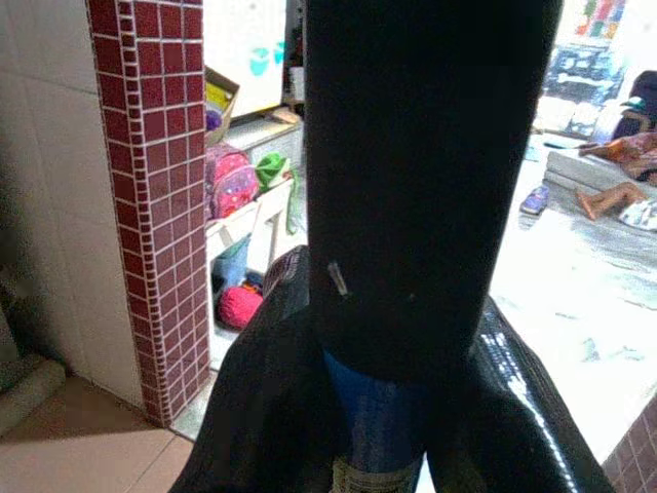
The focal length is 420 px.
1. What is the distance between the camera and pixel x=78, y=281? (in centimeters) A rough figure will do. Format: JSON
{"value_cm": 89}
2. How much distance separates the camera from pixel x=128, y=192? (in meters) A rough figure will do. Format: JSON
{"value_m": 0.70}
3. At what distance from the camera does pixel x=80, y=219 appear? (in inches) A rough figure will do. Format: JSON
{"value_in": 31}
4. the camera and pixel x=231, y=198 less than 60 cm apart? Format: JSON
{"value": false}
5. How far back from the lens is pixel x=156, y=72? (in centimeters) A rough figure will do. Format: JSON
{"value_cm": 65}
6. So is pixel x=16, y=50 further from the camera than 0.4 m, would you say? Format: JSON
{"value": true}
